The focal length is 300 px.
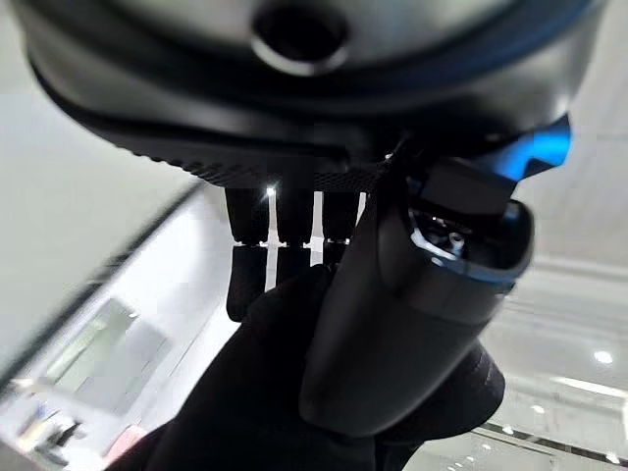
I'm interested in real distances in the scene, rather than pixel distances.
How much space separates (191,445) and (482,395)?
0.094 meters

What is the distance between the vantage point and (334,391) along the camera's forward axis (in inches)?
3.10

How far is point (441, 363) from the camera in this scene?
6.7cm

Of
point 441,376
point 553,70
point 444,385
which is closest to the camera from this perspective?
point 553,70

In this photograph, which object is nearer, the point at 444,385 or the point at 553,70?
the point at 553,70

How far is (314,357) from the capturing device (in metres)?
0.081

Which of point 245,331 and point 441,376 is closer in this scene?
point 441,376

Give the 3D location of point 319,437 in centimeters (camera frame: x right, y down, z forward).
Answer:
(-0.3, 5.4, 8.5)

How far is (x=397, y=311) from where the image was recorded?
2.41 inches

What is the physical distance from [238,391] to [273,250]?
0.270 feet

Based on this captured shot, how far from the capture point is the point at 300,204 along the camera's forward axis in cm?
13.7

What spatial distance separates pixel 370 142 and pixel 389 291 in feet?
0.102

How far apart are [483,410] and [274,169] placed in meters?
0.109

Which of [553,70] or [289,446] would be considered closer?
[553,70]

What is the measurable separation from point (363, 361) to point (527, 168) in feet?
0.182

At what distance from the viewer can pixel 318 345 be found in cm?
7.9

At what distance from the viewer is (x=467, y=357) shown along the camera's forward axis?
0.325 ft

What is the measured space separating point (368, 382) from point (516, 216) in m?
0.051

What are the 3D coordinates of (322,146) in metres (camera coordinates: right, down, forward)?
(-0.001, -0.021, 0.062)

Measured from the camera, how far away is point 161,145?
61mm

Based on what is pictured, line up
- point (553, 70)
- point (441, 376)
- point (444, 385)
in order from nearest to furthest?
point (553, 70) < point (441, 376) < point (444, 385)

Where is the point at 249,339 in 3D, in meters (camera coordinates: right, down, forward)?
(-0.026, 0.030, 0.097)

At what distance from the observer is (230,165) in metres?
0.070
